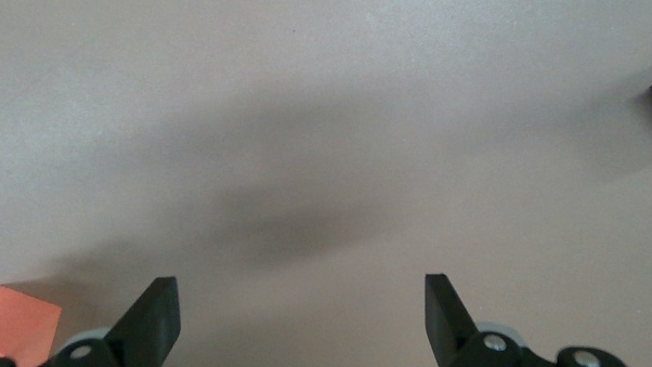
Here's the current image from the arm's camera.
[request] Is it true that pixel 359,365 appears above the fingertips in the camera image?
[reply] No.
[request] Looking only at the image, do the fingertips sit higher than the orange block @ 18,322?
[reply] Yes.
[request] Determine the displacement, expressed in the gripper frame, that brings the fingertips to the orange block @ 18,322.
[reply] 9.5 in to the left, 4.6 in down and 6.4 in forward, gripper frame.
